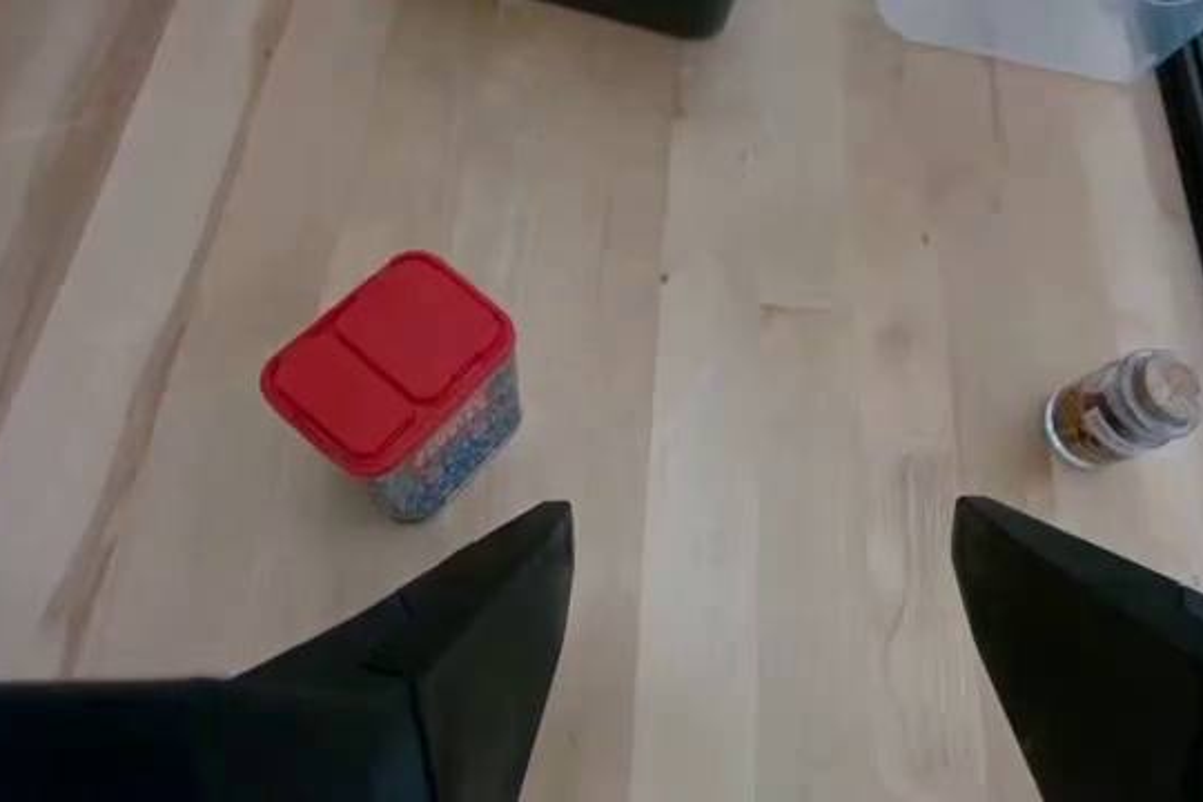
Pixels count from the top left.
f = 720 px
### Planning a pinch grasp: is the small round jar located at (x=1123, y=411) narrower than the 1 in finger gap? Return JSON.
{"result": false}

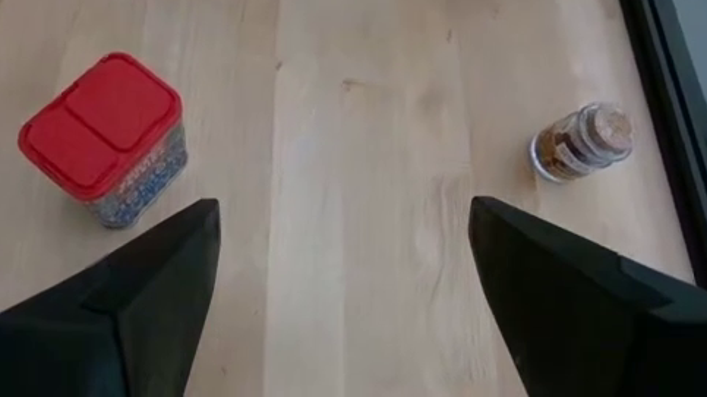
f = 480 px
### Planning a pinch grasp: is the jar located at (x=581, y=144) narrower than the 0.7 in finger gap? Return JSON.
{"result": false}

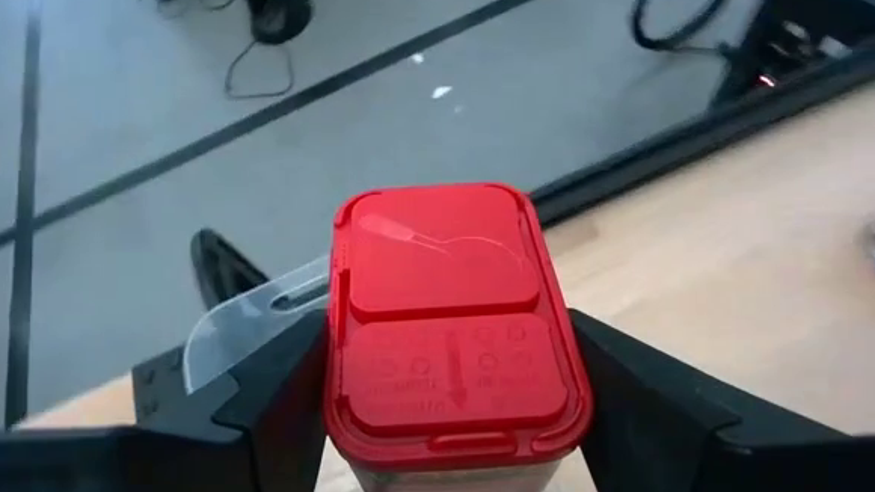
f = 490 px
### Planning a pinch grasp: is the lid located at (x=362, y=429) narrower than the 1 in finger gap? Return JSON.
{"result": false}

